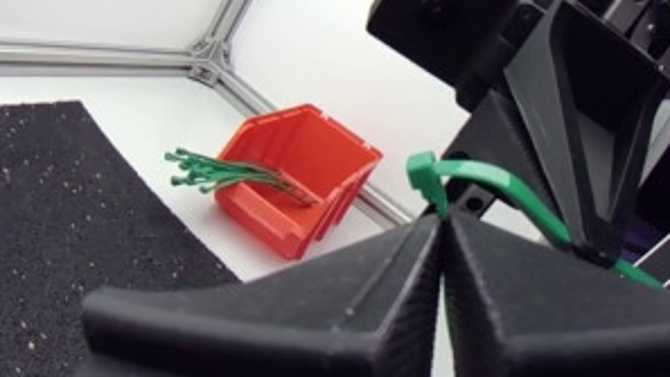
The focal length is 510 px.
Seen from the camera, the point at <75, 127> lies at a depth of 591 millimetres.
The point at <486, 272> has a depth from the camera of 67 millimetres.
In camera coordinates, the point at <84, 7> has a depth of 691 millimetres.
